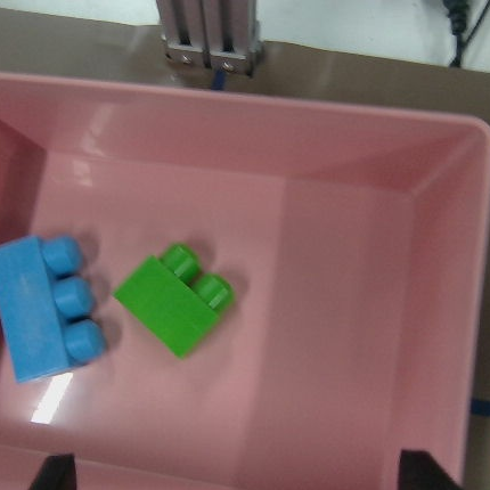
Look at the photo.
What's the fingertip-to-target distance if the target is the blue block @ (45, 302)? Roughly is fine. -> 230 mm.
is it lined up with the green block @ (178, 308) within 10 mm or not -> No.
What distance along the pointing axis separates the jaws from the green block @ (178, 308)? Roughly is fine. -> 189 mm.
